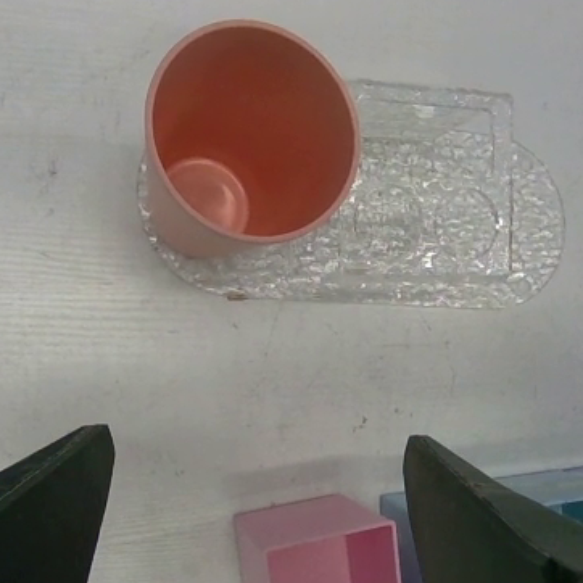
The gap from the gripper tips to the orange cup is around 21.6 cm.
